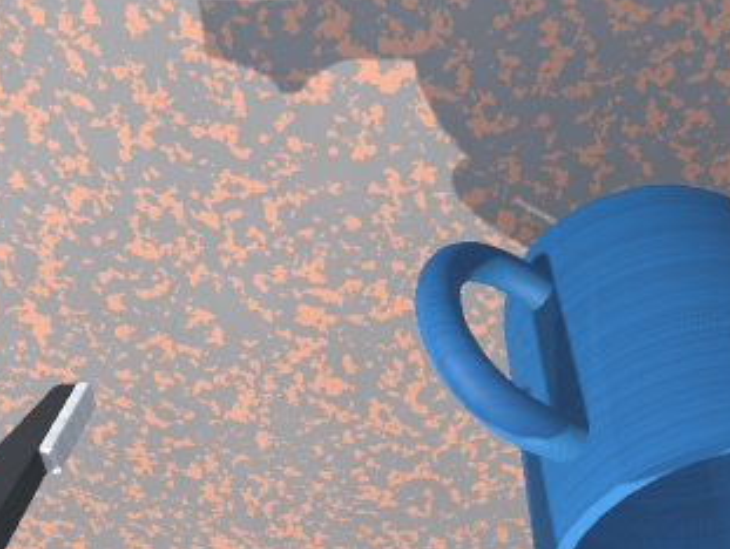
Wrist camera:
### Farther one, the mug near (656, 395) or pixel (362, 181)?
pixel (362, 181)

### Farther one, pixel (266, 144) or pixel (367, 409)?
pixel (367, 409)

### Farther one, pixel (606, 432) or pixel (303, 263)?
pixel (303, 263)

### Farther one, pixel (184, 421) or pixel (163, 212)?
pixel (184, 421)

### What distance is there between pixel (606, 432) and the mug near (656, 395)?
1.2cm

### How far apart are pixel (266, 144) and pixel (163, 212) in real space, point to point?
3.7cm

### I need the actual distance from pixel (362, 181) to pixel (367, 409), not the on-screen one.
8.0cm

